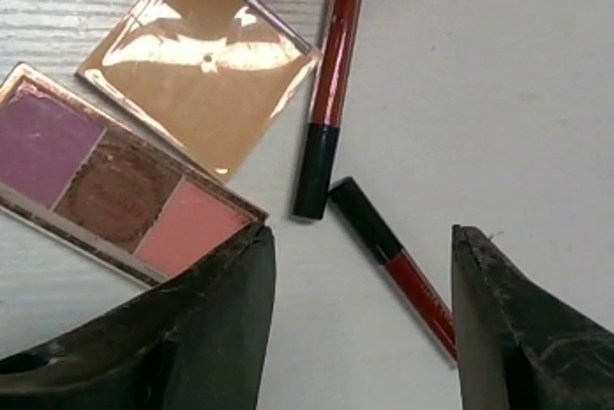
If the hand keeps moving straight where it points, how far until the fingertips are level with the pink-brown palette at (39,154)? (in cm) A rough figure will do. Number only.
7

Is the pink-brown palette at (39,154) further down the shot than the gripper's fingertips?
no

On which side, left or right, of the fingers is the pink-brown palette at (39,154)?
left

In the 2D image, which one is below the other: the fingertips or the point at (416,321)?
the point at (416,321)

